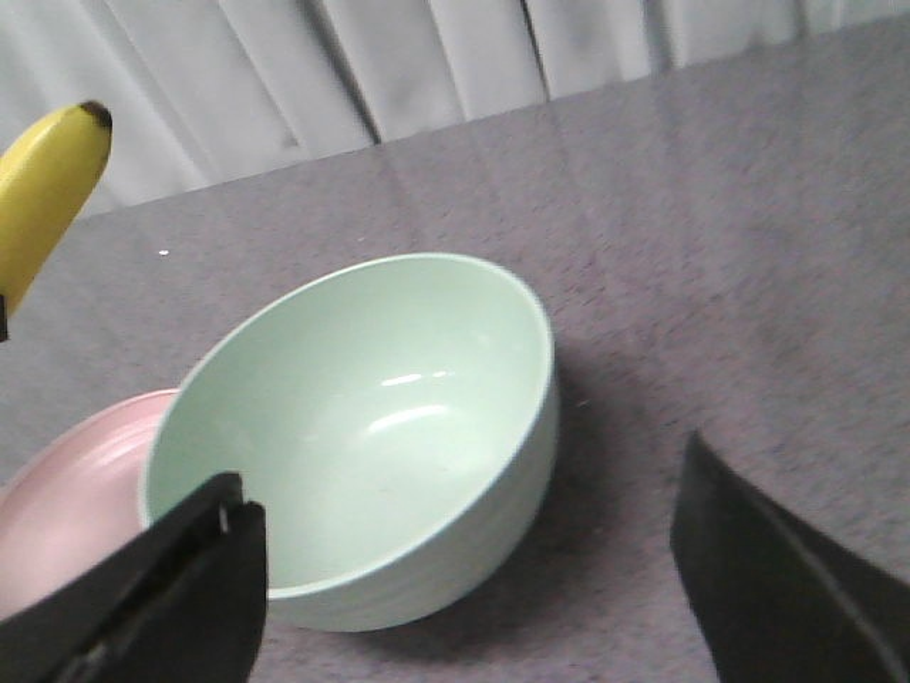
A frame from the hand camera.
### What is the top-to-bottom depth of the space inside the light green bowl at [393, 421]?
90 millimeters

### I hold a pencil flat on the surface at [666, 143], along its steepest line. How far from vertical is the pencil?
90°

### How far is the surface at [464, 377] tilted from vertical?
34°

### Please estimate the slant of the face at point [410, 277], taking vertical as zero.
14°

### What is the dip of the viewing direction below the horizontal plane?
38°

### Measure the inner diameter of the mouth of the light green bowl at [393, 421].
191 millimeters

